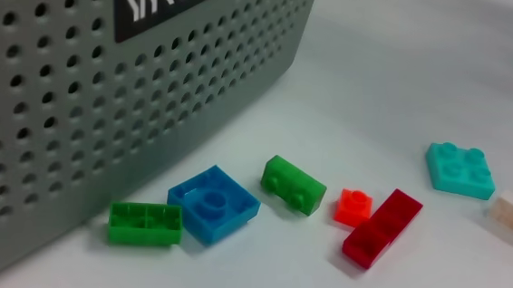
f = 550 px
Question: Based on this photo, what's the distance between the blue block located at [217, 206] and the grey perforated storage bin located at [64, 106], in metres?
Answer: 0.10 metres.

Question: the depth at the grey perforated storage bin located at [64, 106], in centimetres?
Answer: 19 centimetres.

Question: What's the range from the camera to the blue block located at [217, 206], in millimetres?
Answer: 264 millimetres.

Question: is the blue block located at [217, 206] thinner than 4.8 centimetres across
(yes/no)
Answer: Yes.

